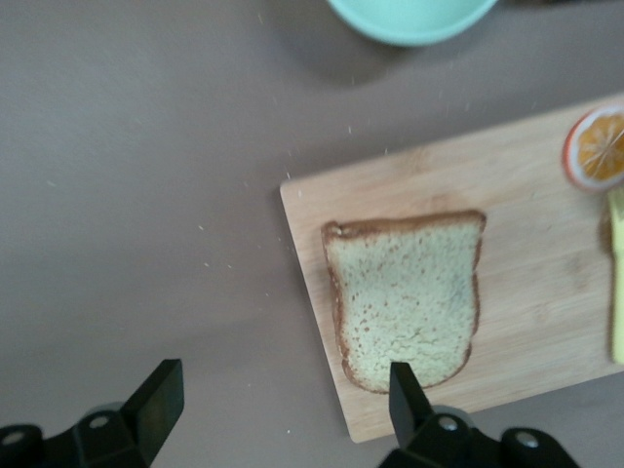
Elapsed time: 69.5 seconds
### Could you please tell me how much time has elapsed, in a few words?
69.5 seconds

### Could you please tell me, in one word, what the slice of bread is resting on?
Board

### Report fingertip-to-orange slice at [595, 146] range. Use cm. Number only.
26.7

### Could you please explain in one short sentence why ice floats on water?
Ice floats because it is less dense than liquid water.

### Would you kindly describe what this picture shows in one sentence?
A slice of bread, a citrus slice and part of a yellow-green utensil lie on a light wooden board on a grey surface, with a pale turquoise bowl at the top and two black gripper fingers at the bottom.

